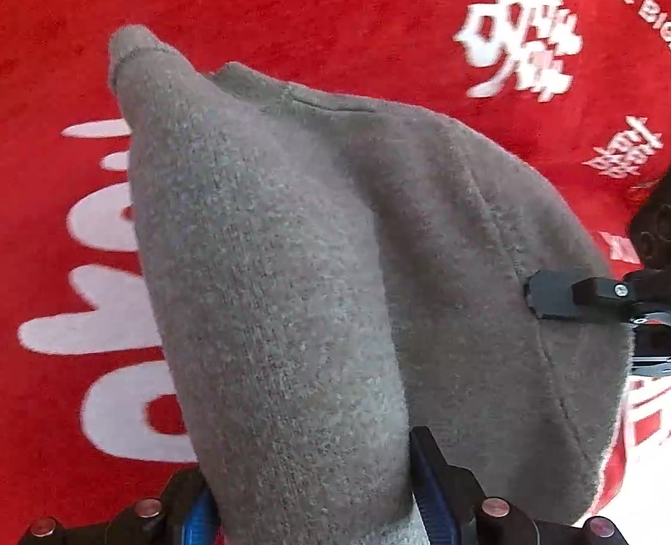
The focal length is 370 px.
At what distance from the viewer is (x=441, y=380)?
127 mm

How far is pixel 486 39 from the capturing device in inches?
10.92

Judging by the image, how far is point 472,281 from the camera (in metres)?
0.141

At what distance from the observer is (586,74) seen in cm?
33.3

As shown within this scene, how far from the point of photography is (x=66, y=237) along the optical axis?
203 millimetres

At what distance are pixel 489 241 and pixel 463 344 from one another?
0.156 feet

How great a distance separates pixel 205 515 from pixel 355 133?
0.511ft

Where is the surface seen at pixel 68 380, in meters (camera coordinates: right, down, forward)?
(-0.151, 0.055, 0.166)

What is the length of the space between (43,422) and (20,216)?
0.492 feet

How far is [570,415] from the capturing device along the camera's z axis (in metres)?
0.123

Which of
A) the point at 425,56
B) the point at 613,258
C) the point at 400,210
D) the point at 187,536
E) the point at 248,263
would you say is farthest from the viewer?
the point at 613,258

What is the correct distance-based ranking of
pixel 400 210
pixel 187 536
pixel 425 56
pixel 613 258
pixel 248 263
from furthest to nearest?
pixel 613 258, pixel 425 56, pixel 400 210, pixel 248 263, pixel 187 536

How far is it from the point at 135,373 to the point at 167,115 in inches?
5.72

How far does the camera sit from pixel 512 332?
5.27 inches

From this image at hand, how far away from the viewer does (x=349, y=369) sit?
0.094 m

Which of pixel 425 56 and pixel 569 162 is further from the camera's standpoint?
pixel 569 162

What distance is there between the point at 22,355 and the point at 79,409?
0.053 meters

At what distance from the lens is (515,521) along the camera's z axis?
0.195 feet

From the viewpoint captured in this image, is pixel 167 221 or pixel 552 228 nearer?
pixel 167 221

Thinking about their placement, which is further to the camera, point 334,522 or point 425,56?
point 425,56

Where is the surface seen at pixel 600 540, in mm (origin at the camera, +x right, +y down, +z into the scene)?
(59, 53, 49)

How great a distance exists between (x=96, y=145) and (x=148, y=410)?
212 mm

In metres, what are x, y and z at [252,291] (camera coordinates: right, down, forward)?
(-0.021, 0.004, 0.092)
